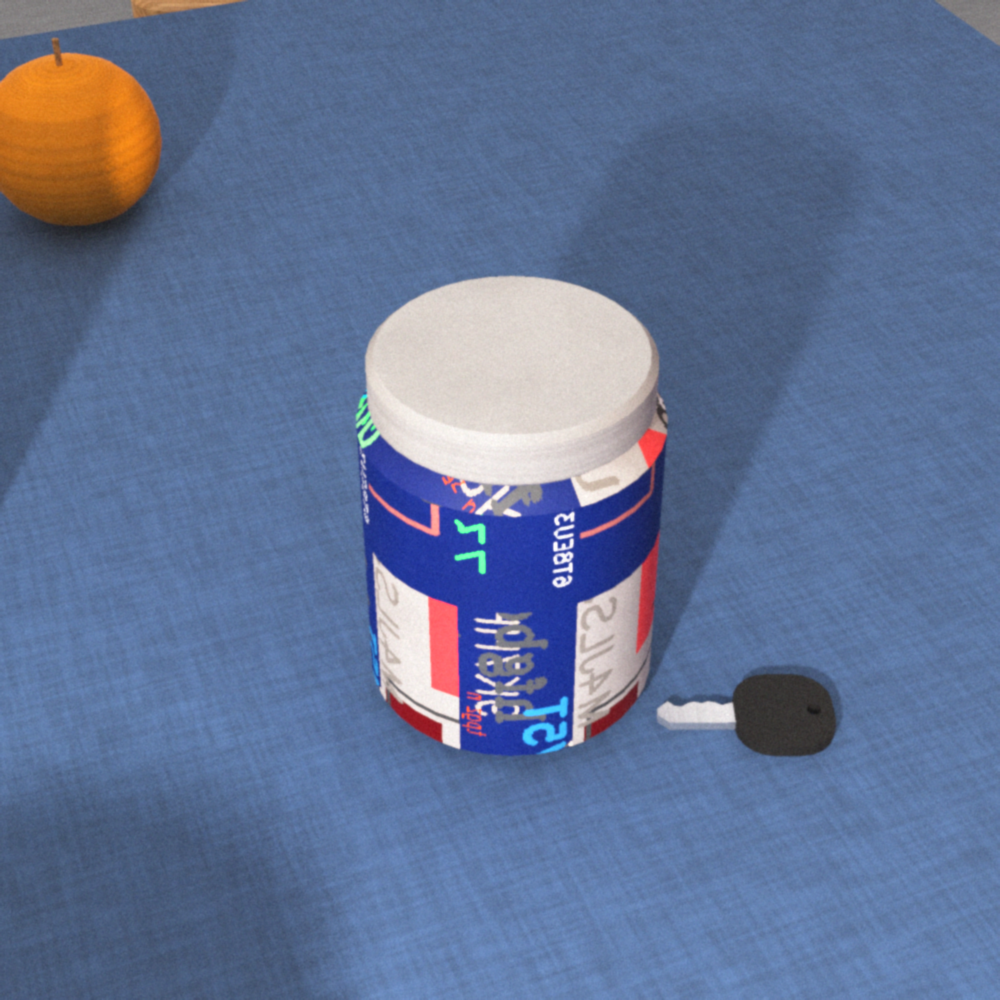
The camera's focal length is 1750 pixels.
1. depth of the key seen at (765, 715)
The depth is 474mm.
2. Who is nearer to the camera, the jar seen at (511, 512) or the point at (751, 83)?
The nearer one is the jar seen at (511, 512).
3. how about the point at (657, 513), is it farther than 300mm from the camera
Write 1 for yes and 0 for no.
1
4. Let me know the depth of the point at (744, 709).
The depth is 476mm.
